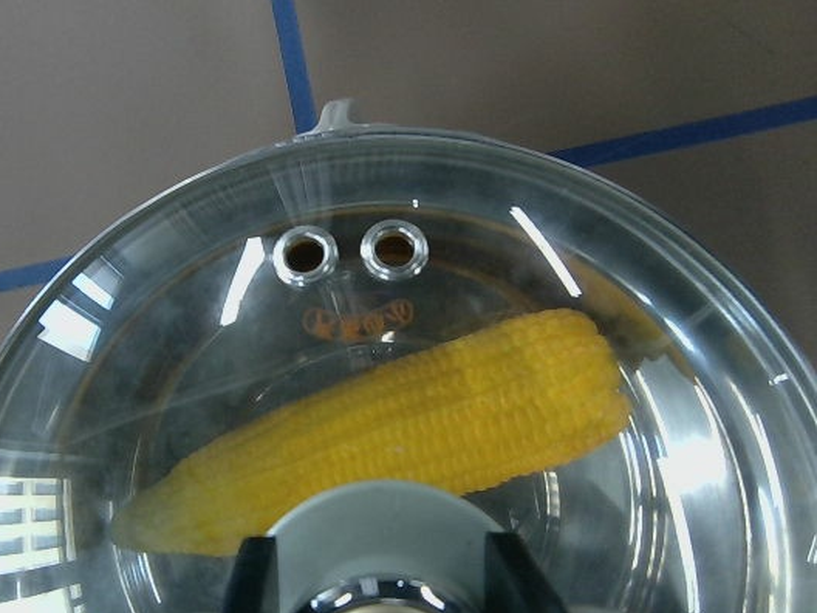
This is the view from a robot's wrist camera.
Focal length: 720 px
Q1. Is the lid leftward or rightward of the gripper?
A1. left

Q2. Is the lid still farther away than 10 cm along the line the tool tip is pointing?
A2. no

Q3. The lid: does the gripper go up or down in its camera picture to point straight at it?
A3. up

